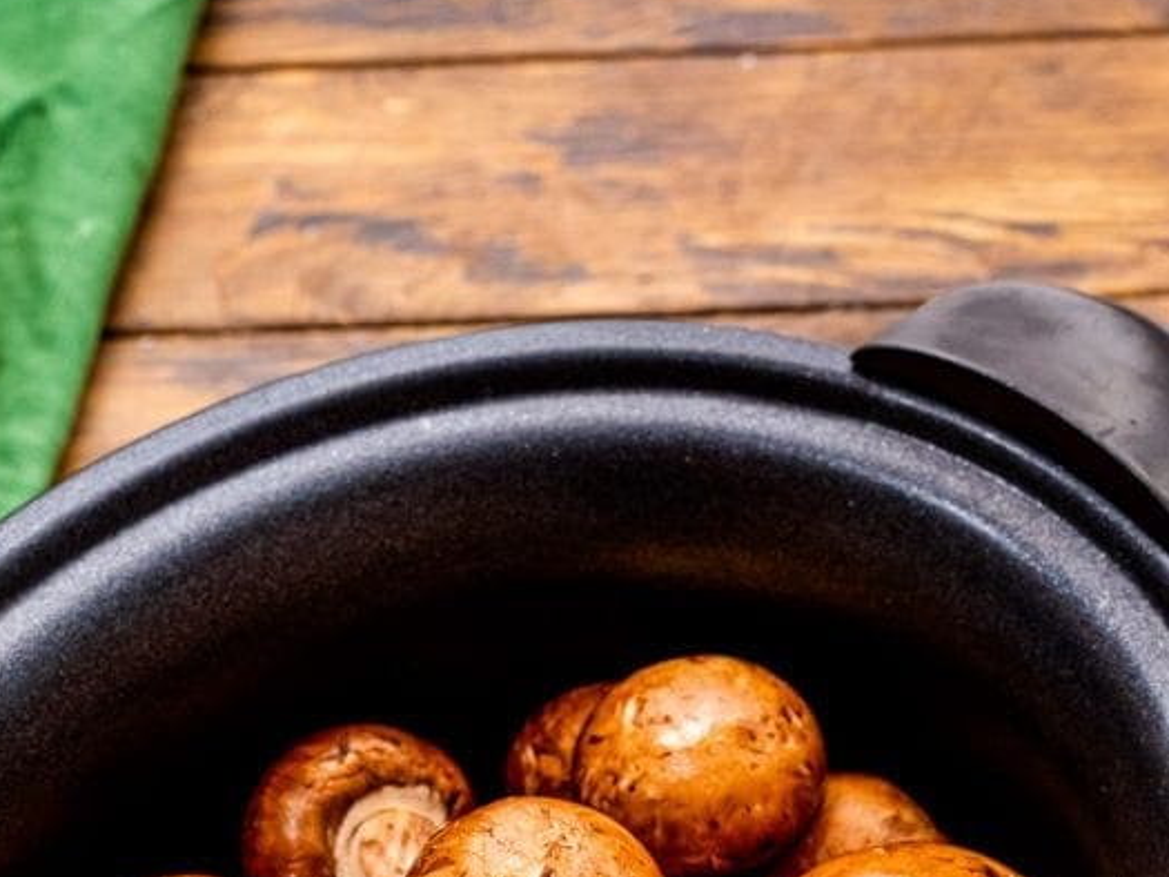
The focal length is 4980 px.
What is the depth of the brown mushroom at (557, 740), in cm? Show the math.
Edges: (608, 683), (509, 794)
Real span ≈ 2.6 cm
Apparent span = √((608 − 509)² + (794 − 683)²) = 149 px
Distance = focal length × real span / apparent span = 4980 × 2.6 / 149 = 86.9 cm
